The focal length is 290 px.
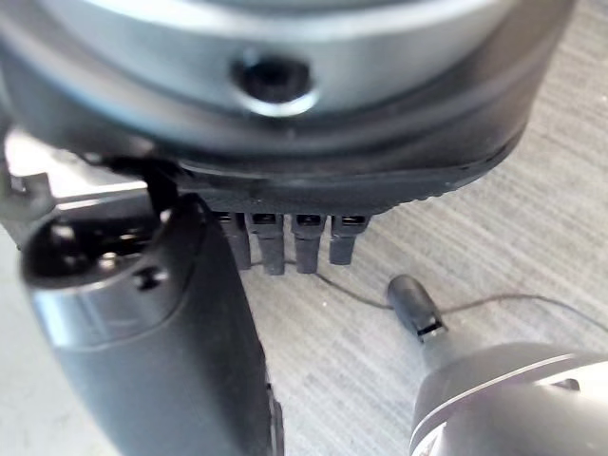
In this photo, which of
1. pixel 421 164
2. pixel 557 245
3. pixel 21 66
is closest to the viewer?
pixel 21 66

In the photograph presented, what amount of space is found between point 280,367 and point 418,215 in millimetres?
442

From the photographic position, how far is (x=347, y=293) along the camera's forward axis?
1.997ft

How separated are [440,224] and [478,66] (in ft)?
1.91

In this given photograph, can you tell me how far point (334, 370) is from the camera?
0.60 metres

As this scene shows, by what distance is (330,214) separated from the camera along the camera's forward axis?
0.287 feet

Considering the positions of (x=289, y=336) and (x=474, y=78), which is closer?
(x=474, y=78)

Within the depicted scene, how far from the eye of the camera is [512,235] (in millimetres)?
544

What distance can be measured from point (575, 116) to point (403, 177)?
72.3 centimetres

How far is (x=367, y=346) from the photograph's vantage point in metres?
0.59

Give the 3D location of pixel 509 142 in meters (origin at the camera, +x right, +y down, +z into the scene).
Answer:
(0.048, -0.022, 0.066)

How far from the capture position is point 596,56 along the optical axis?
54.1 cm

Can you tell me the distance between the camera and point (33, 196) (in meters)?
0.05

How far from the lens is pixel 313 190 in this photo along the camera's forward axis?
0.07 meters

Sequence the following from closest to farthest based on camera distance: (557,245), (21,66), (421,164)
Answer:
(21,66) < (421,164) < (557,245)

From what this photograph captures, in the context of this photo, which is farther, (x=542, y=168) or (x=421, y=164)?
(x=542, y=168)

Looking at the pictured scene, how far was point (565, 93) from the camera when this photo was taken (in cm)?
54.9

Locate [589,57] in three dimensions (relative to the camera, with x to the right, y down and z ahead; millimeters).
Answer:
(560, -354, 544)

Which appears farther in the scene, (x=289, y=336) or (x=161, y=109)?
(x=289, y=336)

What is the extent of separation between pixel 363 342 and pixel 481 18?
613mm

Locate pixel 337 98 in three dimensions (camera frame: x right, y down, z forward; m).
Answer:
(0.006, -0.024, 0.048)

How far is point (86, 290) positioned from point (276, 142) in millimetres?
39

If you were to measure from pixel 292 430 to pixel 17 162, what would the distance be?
71.5 centimetres
